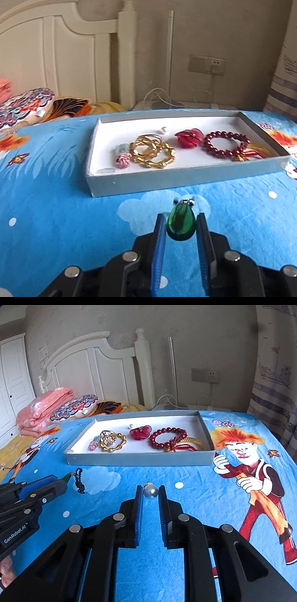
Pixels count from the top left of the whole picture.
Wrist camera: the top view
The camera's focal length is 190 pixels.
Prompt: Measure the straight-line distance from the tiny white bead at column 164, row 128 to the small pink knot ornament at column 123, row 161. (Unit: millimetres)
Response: 117 millimetres

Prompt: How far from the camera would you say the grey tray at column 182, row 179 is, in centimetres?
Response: 22 centimetres

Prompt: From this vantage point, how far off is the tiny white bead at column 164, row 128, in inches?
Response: 13 inches

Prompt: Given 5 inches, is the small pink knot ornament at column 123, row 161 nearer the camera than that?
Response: no

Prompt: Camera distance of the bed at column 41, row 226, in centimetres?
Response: 18 centimetres

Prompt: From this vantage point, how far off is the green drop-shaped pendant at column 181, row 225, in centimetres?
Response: 12 centimetres

